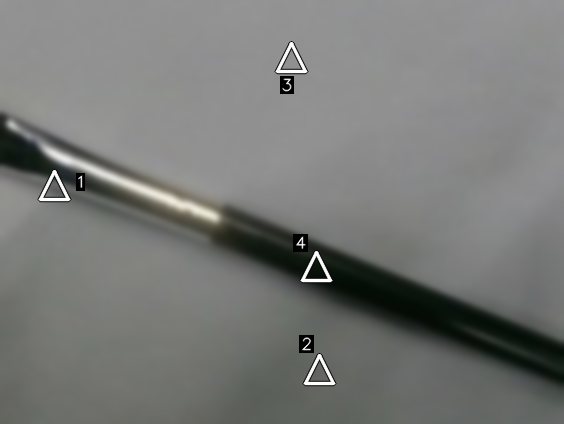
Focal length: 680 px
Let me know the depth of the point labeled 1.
12.1 centimeters
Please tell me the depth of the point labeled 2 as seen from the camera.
12.2 centimeters
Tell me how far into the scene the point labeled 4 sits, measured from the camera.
12.2 centimeters
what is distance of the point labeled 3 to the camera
12.7 centimeters
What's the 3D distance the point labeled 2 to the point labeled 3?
5.8 centimeters
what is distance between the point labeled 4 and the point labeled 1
5.0 centimeters
